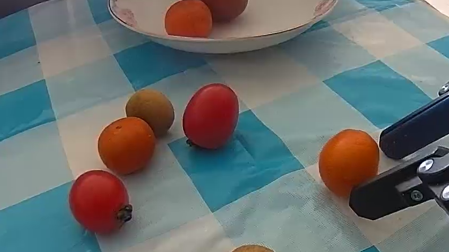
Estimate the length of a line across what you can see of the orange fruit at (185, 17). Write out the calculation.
Actual size ≈ 3.4 cm
Edge pixels: (163, 17), (212, 18)
Apparent size = √((212 - 163)² + (18 - 17)²) = 49 px
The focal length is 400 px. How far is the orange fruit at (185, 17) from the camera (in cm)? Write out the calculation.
Depth = focal length × actual size / apparent size = 400 × 3.4 / 49 = 27.8 cm
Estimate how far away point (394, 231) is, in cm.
17.7
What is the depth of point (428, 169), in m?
0.135
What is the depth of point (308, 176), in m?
0.202
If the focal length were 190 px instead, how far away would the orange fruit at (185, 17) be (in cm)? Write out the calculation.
Depth = focal length × actual size / apparent size = 190 × 3.4 / 49 = 13.2 cm
